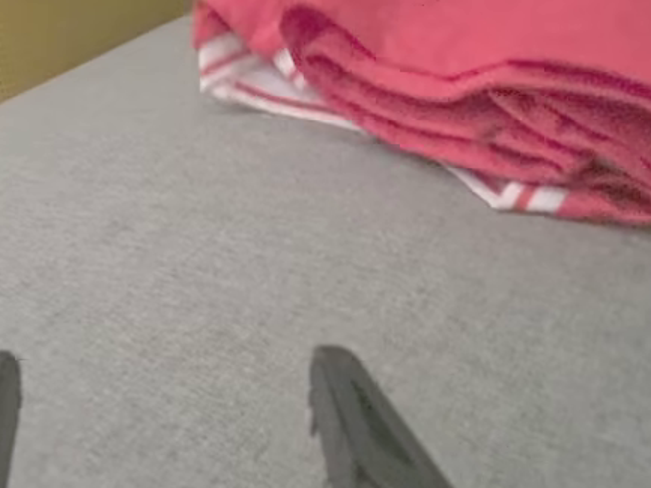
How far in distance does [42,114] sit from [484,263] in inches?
8.93

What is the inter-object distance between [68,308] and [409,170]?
0.407 feet

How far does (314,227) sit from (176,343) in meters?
0.064

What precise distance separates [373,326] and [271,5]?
0.496 feet

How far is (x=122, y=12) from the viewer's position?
2.009 ft

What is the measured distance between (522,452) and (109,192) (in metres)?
0.158

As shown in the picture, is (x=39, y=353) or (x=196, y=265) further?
(x=196, y=265)

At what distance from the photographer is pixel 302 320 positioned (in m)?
0.187

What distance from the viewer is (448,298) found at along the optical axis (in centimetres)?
19.7

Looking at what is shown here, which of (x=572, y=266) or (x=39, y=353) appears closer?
(x=39, y=353)

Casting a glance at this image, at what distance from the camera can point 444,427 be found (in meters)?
0.158

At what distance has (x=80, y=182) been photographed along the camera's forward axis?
10.17 inches

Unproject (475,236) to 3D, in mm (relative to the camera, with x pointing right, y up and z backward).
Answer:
(41, 2, -223)

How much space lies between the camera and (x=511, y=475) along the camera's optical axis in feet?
0.491

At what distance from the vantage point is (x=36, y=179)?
265mm

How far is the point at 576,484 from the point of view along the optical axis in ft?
0.490

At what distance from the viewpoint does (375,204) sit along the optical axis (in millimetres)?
237

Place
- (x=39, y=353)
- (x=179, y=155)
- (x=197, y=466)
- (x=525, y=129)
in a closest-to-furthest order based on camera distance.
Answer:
1. (x=197, y=466)
2. (x=39, y=353)
3. (x=525, y=129)
4. (x=179, y=155)

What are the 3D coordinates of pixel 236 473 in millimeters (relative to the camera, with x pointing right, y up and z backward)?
(-17, -46, -144)

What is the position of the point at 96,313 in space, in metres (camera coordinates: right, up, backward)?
(-0.060, -0.018, -0.188)

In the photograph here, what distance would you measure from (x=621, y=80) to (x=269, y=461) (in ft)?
0.473

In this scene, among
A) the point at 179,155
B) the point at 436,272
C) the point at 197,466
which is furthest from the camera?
the point at 179,155

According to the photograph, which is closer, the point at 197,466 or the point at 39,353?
the point at 197,466
